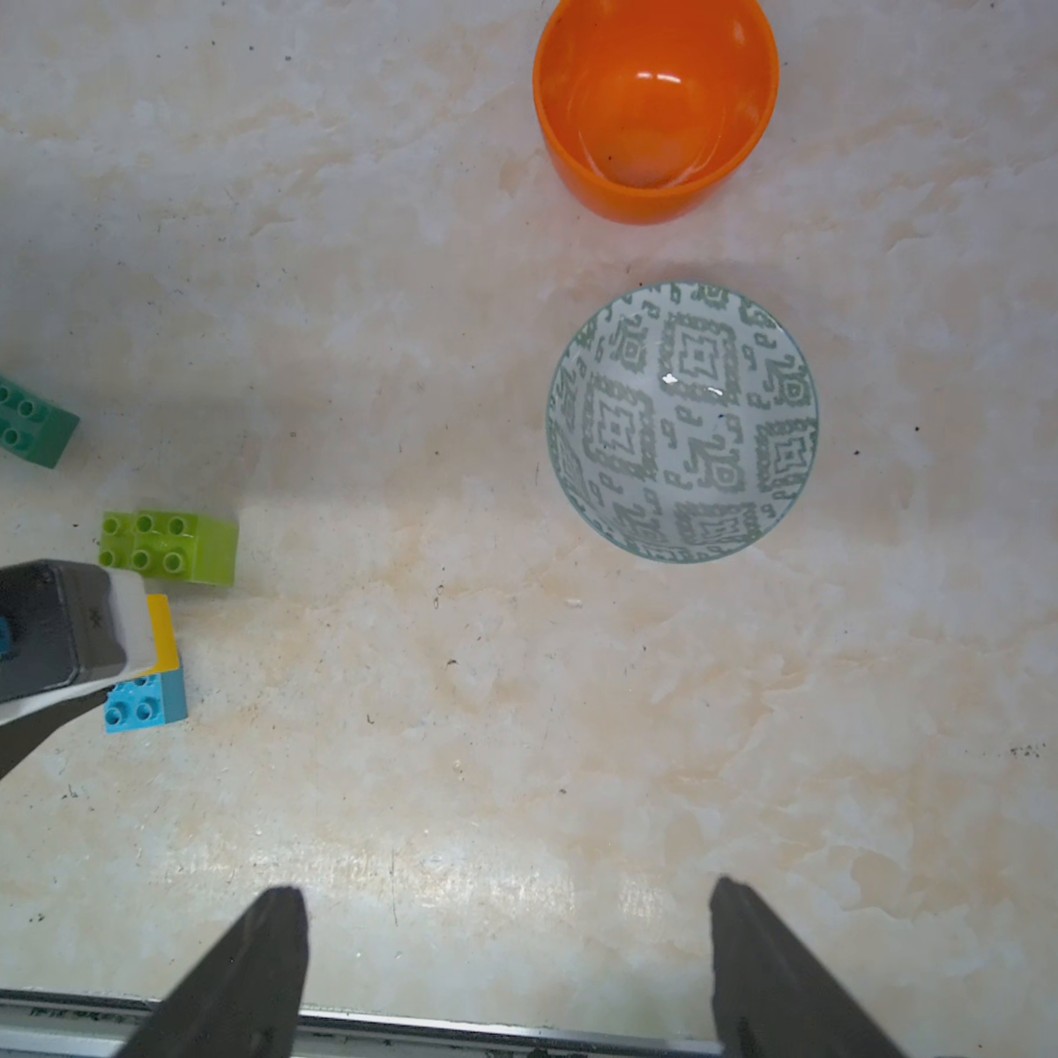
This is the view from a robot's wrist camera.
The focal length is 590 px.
I'm about to grab the patterned bowl at column 683, row 409. How wide is it?
around 11.4 cm
